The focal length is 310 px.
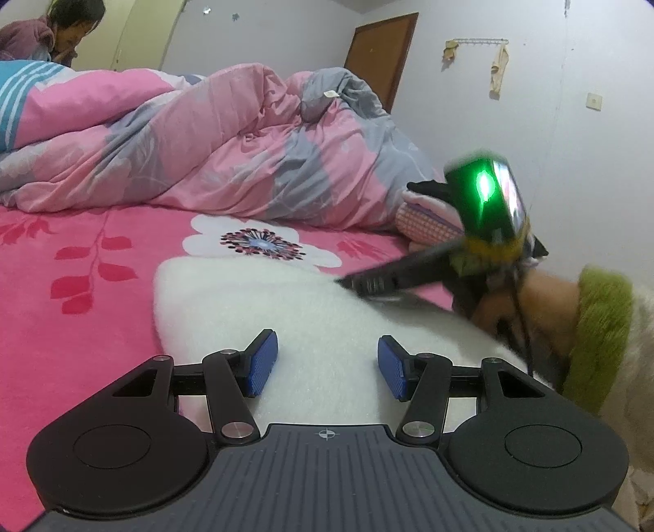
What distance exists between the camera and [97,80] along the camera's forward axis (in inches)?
15.05

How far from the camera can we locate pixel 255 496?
0.04 metres

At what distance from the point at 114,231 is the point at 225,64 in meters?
2.39

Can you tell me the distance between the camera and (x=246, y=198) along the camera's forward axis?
53.5 cm

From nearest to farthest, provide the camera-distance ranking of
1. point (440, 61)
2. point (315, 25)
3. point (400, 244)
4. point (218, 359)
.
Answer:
point (218, 359), point (400, 244), point (440, 61), point (315, 25)

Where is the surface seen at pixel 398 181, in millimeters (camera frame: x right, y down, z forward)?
(174, -215, 720)

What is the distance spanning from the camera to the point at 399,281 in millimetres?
214

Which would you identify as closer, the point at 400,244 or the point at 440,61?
the point at 400,244

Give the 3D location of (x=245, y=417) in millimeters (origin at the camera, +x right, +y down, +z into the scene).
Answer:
(-20, 36, 66)

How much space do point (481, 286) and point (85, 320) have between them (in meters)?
0.31

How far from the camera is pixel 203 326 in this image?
0.520 ft

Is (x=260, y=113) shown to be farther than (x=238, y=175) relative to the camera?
Yes

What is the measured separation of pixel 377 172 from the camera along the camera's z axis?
70.4 cm

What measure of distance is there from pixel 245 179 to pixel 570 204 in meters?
1.42

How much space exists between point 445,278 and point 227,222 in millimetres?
417

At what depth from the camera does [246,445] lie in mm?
56

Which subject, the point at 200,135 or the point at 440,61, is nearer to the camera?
the point at 200,135

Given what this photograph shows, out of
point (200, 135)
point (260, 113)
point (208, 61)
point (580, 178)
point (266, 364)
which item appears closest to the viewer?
point (266, 364)

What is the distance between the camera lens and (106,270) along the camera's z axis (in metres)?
0.27

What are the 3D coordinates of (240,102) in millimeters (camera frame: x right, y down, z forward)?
(-185, -354, 567)

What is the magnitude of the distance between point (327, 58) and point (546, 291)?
3043mm

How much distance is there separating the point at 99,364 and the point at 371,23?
10.443ft

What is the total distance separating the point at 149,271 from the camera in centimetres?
30.4
